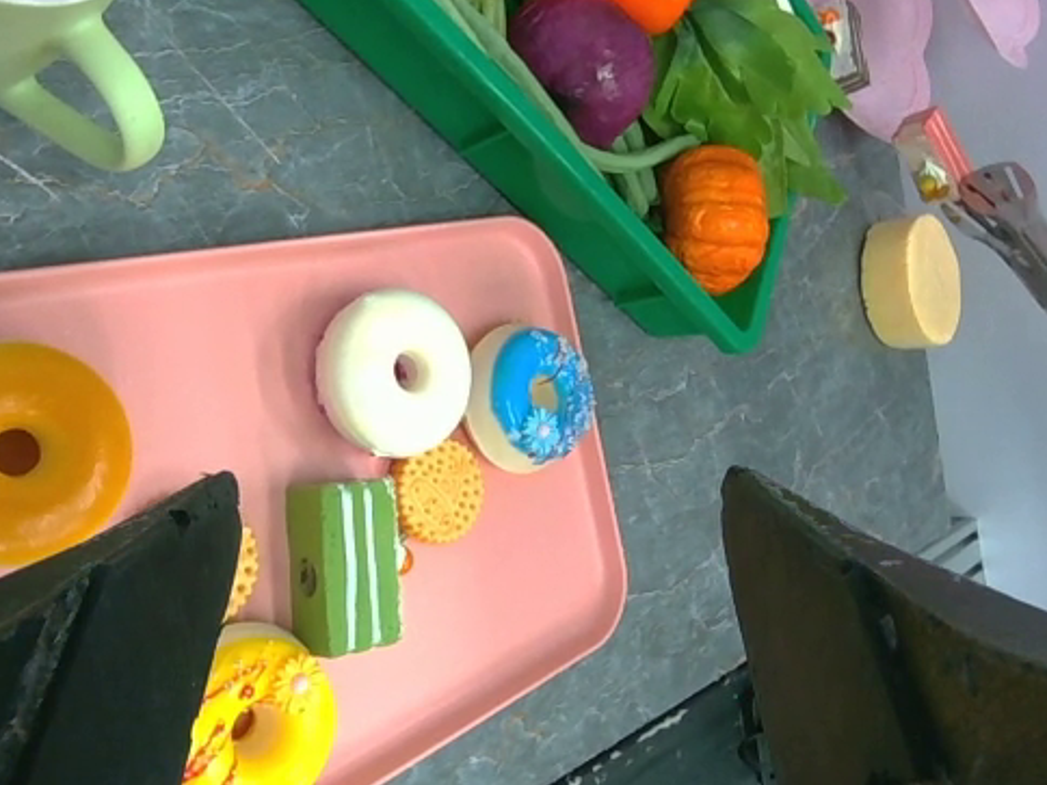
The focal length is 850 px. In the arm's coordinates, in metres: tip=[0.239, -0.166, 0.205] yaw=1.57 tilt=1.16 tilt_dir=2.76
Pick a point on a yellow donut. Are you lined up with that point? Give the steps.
Yellow donut: at (267, 723)
Going straight down, the gripper lands at: (123, 501)
Gap right in the image ~ 0.049 m
Gap up in the image ~ -0.079 m
Image right, in the arm's axes = (cos(yaw), sin(yaw)) = (cos(1.57), sin(1.57)) = (0.001, 1.000)
Image up, in the arm's axes = (-sin(yaw), cos(yaw)) = (-1.000, 0.001)
Move = gap right * image right + gap up * image up = 0.049 * (0.001, 1.000) + (-0.079) * (-1.000, 0.001) = (0.079, 0.049) m
Target = tip + move = (0.239, -0.166) + (0.079, 0.049) = (0.318, -0.117) m
Distance to move = sqrt(0.079**2 + 0.049**2) = 0.093 m
Lined up (within 0.02 m)? 0.093 >= 0.02, so no
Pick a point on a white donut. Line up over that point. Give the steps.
White donut: at (392, 334)
Going straight down, the gripper lands at: (123, 501)
Gap right in the image ~ 0.090 m
Gap up in the image ~ 0.066 m
Image right, in the arm's axes = (cos(yaw), sin(yaw)) = (cos(1.57), sin(1.57)) = (0.001, 1.000)
Image up, in the arm's axes = (-sin(yaw), cos(yaw)) = (-1.000, 0.001)
Move = gap right * image right + gap up * image up = 0.090 * (0.001, 1.000) + 0.066 * (-1.000, 0.001) = (-0.066, 0.090) m
Target = tip + move = (0.239, -0.166) + (-0.066, 0.090) = (0.173, -0.076) m
Distance to move = sqrt((-0.066)**2 + 0.090**2) = 0.112 m
Already lined up (within 0.02 m)? 0.112 >= 0.02, so no
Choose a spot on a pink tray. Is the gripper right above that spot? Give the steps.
Pink tray: at (204, 336)
Going straight down, the gripper lands at: (123, 501)
Gap right in the image ~ 0.025 m
Gap up in the image ~ 0.062 m
Image right, in the arm's axes = (cos(yaw), sin(yaw)) = (cos(1.57), sin(1.57)) = (0.001, 1.000)
Image up, in the arm's axes = (-sin(yaw), cos(yaw)) = (-1.000, 0.001)
Move = gap right * image right + gap up * image up = 0.025 * (0.001, 1.000) + 0.062 * (-1.000, 0.001) = (-0.062, 0.025) m
Target = tip + move = (0.239, -0.166) + (-0.062, 0.025) = (0.177, -0.141) m
Distance to move = sqrt((-0.062)**2 + 0.025**2) = 0.067 m
Lined up (within 0.02 m)? 0.067 >= 0.02, so no
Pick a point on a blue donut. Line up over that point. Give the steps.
Blue donut: at (535, 355)
Going straight down, the gripper lands at: (123, 501)
Gap right in the image ~ 0.168 m
Gap up in the image ~ 0.067 m
Image right, in the arm's axes = (cos(yaw), sin(yaw)) = (cos(1.57), sin(1.57)) = (0.001, 1.000)
Image up, in the arm's axes = (-sin(yaw), cos(yaw)) = (-1.000, 0.001)
Move = gap right * image right + gap up * image up = 0.168 * (0.001, 1.000) + 0.067 * (-1.000, 0.001) = (-0.067, 0.168) m
Target = tip + move = (0.239, -0.166) + (-0.067, 0.168) = (0.172, 0.002) m
Distance to move = sqrt((-0.067)**2 + 0.168**2) = 0.181 m
Already lined up (within 0.02 m)? 0.181 >= 0.02, so no
